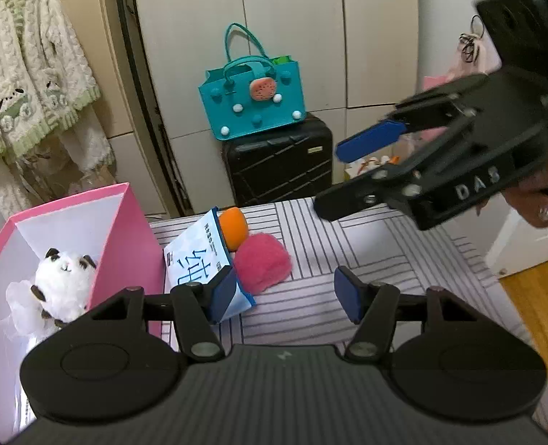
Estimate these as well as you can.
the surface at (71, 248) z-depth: 26 cm.
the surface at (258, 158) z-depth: 80 cm.
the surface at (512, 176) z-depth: 7 cm.
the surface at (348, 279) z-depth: 12 cm.
